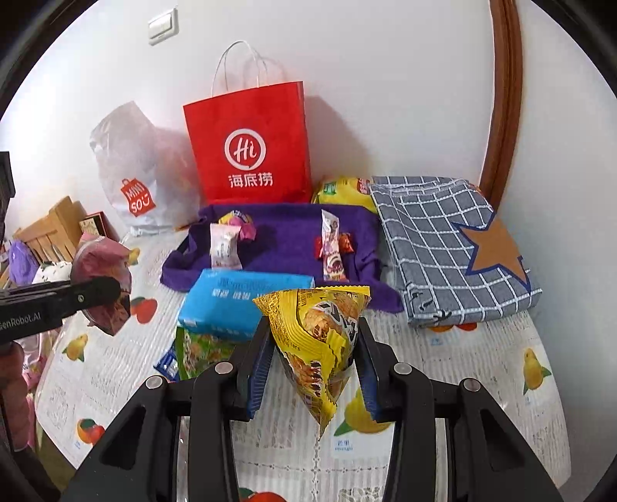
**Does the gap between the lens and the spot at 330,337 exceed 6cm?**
Yes.

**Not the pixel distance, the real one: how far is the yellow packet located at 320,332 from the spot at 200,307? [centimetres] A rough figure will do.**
About 22cm.

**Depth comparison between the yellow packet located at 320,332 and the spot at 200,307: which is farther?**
The spot at 200,307.

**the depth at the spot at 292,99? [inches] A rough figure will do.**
About 13in.

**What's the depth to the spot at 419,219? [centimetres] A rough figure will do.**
About 41cm.

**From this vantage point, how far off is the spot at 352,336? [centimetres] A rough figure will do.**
About 9cm.

